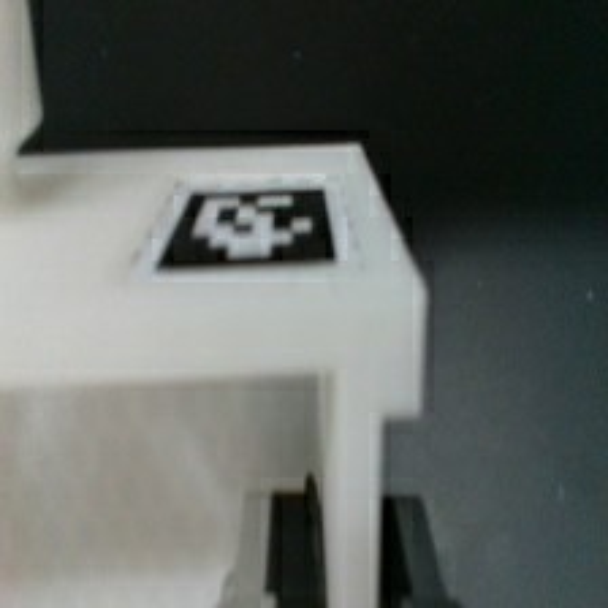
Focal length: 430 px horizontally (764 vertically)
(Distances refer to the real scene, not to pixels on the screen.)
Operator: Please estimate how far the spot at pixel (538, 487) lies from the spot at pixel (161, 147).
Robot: 9.7cm.
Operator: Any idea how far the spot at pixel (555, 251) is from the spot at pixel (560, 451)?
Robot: 2.9cm.
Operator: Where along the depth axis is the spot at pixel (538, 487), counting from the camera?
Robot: 10.4cm.
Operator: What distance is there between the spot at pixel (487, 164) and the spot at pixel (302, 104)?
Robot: 3.8cm.
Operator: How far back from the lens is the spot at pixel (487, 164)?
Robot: 8.8cm.
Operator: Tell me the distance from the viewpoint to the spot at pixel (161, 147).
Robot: 8.7cm.
